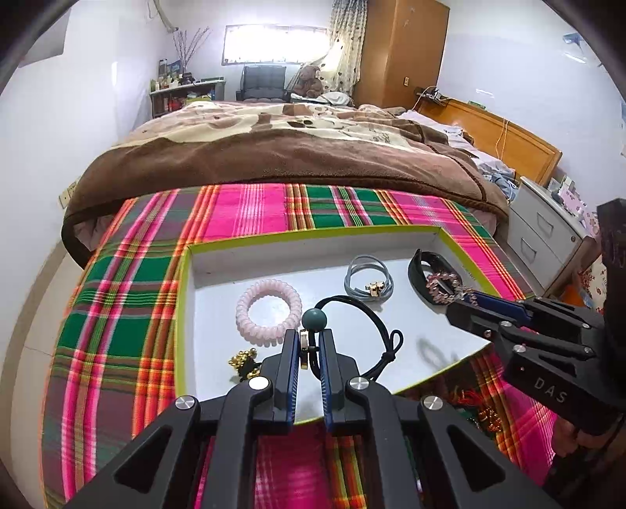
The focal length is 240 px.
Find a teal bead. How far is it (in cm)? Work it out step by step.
Position in the image: (314, 319)
Opposite edges: (313, 308), (316, 332)
Apparent size = sqrt((316 - 313)^2 + (332 - 308)^2) = 24 px
Actual size: about 1.2 cm
Depth = focal length * actual size / apparent size = 240 * 1.2 / 24 = 12.0 cm
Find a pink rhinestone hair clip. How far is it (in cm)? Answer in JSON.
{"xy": [444, 284], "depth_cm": 16.3}
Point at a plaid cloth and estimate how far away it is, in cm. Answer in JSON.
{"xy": [117, 313], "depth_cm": 16.3}
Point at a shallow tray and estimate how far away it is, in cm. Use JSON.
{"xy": [188, 274], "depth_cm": 18.0}
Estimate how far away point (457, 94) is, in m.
1.295
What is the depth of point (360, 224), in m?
0.291
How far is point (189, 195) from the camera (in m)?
0.303
